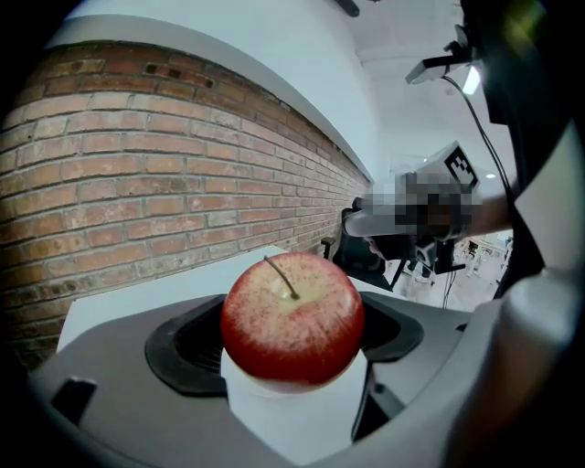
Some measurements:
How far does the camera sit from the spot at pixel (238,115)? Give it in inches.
14.7 in
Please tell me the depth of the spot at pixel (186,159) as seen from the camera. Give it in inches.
12.0 in
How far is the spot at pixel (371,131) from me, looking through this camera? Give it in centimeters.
125.6 cm
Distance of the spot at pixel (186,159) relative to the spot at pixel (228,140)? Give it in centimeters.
15.4 cm
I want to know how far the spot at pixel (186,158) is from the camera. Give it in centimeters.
30.2 cm
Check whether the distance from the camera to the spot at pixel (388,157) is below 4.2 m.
yes
